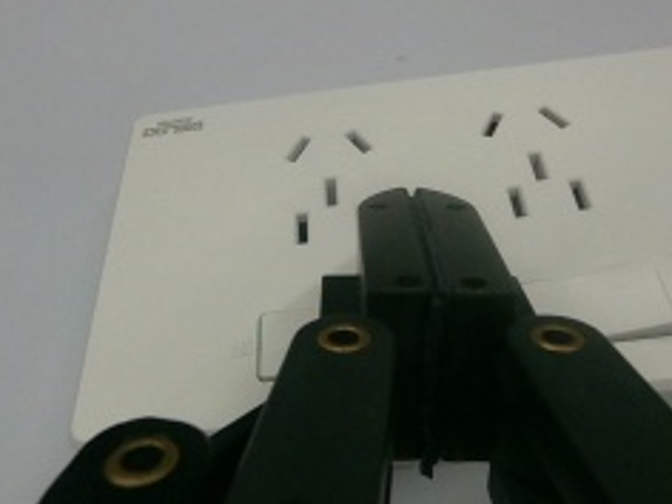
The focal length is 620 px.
The camera sees the spot at pixel (220, 294) at a depth of 11.9 centimetres.
Between the spot at pixel (75, 35) and the spot at pixel (531, 52), the nearer to the camera turns out to be the spot at pixel (531, 52).
In the real scene, the spot at pixel (531, 52) and the spot at pixel (75, 35) are separated by 16.1 centimetres, point to point.
Measured from the camera, the spot at pixel (428, 280) is 8.7 centimetres away.
From where the picture was taken, the spot at pixel (599, 163) is about 12.6 centimetres away.
The distance from the camera to the spot at pixel (38, 155) is 19.1 centimetres.
In this image, the depth of the spot at pixel (371, 345) is roughly 7.7 centimetres.
